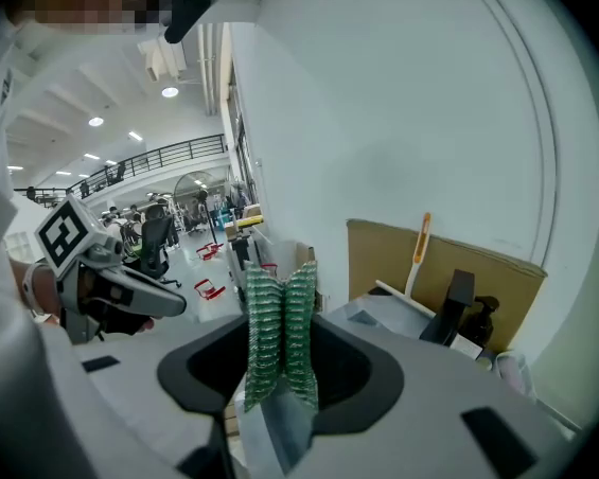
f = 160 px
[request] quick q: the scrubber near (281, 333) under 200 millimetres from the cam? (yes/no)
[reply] yes
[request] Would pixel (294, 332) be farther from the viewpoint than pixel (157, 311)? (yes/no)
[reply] no
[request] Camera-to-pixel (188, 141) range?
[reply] about 3425 millimetres
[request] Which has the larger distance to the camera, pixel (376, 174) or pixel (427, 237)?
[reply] pixel (376, 174)
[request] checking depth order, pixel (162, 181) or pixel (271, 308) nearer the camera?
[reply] pixel (271, 308)
